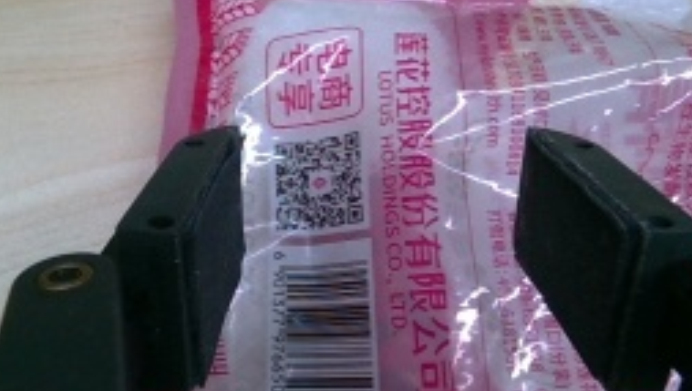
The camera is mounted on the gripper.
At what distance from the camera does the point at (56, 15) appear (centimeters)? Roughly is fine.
17 cm.
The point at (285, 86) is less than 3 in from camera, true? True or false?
False.
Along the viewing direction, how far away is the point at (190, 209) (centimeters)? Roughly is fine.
8 cm.
